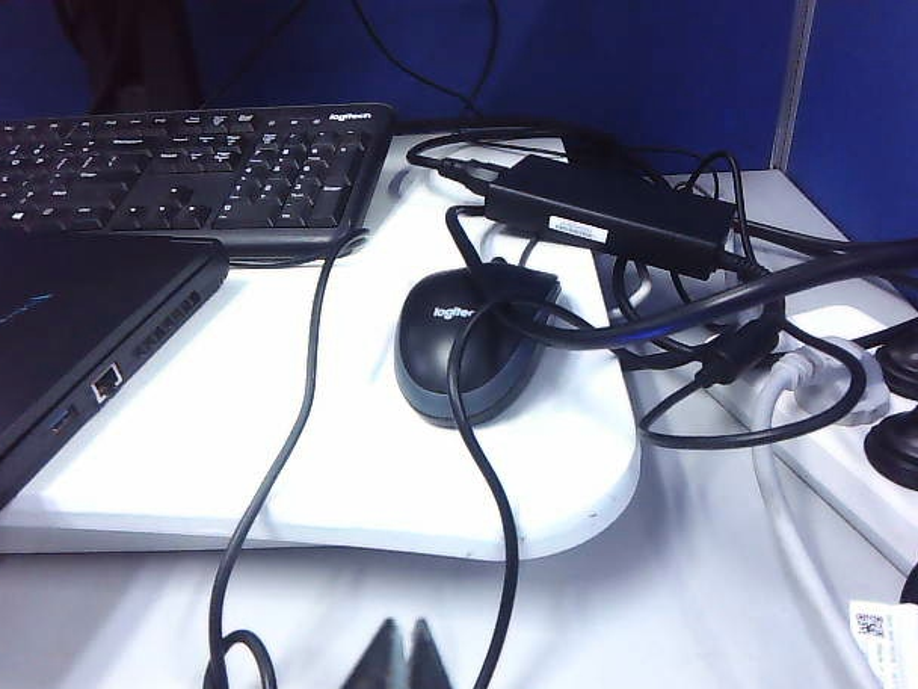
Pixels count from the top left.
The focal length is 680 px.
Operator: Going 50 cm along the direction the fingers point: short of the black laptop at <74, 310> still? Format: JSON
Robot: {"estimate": false}
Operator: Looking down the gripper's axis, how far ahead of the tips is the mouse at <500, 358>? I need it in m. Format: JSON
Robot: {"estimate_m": 0.155}
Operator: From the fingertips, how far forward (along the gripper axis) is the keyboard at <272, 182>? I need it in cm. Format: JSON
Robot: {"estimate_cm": 34.8}
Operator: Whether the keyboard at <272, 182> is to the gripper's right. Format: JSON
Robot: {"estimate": false}
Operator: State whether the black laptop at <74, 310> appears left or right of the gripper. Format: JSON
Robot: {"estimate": "left"}
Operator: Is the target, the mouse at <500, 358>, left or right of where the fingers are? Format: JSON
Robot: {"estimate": "right"}
